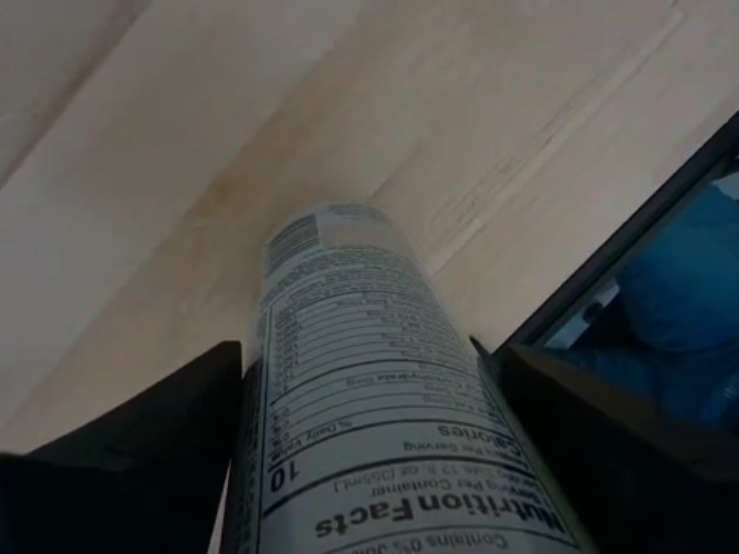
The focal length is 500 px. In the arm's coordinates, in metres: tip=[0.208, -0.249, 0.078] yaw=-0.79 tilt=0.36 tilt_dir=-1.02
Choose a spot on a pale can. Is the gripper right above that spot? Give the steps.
Pale can: at (357, 333)
Where the gripper would land: (285, 243)
Offset right in the picture ≈ -0.009 m, after correcting for the viewing angle (in raw pixels, the point is right of the landing spot)
Offset up in the picture ≈ 0.016 m, after correcting for the viewing angle (in raw pixels, the point is below the landing spot)
Picture right, in the arm's axes = (cos(yaw), sin(yaw)) = (cos(-0.79), sin(-0.79)) = (0.704, -0.710)
Picture up, in the arm's axes = (-sin(yaw), cos(yaw)) = (0.710, 0.704)
Move = offset right × picture right + offset up × picture up = -0.009 × (0.704, -0.710) + 0.016 × (0.710, 0.704) = (0.005, 0.018) m
Goal = tip + move = (0.208, -0.249) + (0.005, 0.018) = (0.213, -0.231) m
Distance to move = √(0.005² + 0.018²) = 0.019 m
Lined up (within 0.02 m)? 0.019 < 0.02, so yes
